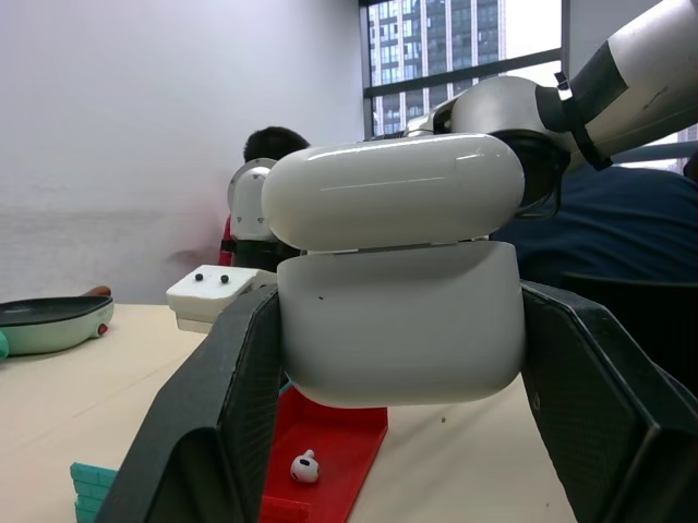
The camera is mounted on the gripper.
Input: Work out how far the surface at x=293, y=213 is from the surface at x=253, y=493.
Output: 4.9 cm
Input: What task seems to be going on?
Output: Handling a white earbud case
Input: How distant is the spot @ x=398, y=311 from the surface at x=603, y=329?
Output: 3.6 cm
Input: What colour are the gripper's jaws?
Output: The gripper's jaws are black.
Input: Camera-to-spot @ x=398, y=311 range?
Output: 8.6 cm
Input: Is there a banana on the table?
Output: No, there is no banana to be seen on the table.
